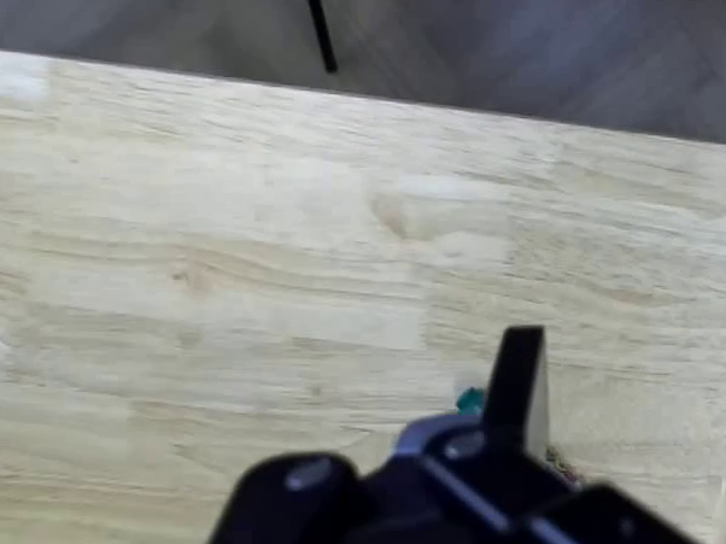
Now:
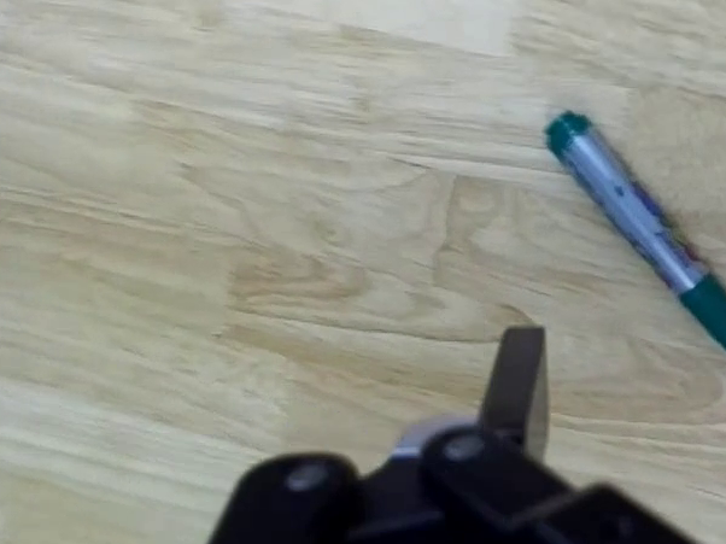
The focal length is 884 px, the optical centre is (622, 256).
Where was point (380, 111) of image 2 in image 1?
[328, 395]
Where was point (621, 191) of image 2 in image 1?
hidden
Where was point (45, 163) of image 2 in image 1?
[59, 454]
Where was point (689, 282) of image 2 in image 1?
hidden
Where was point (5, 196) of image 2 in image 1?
[25, 481]
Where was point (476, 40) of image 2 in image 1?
[396, 341]
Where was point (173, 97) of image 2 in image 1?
[163, 397]
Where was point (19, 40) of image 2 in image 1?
[31, 365]
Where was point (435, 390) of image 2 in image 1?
out of view
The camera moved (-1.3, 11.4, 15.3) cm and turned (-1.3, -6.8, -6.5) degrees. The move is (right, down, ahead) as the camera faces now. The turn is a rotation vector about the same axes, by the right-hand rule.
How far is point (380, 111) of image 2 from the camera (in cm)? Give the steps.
In image 1: (328, 395)
Lens distortion: small
With the camera's turn undone = (328, 395) rotated by (1.3, 6.8, 6.5) degrees = (429, 343)
Shift in y = 343 - 111 = 232 px
Pixels from centre = 343 - 256 = 87 px
Depth = (focal length * move down - pixels from centre * move ahead) / shift = (884 * 11.4 - 87 * 15.3) / 232 = (10077.6 - 1331.1) / 232 = 8746.5 / 232 = 37.7 cm
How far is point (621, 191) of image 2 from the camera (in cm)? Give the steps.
In image 1: hidden, so can't triangulate
Depth by eye ~ 34.5 cm
